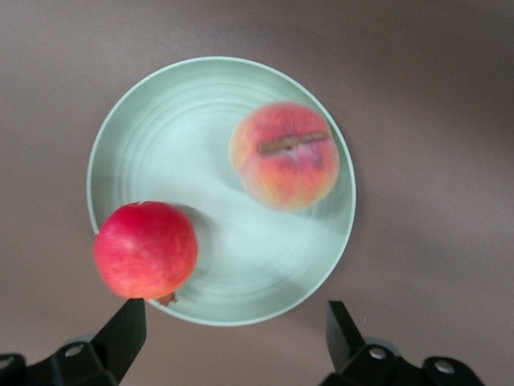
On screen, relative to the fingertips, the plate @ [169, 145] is higher.
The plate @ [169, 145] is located 17.2 centimetres from the end effector's fingertips.
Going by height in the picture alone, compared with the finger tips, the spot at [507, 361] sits lower.
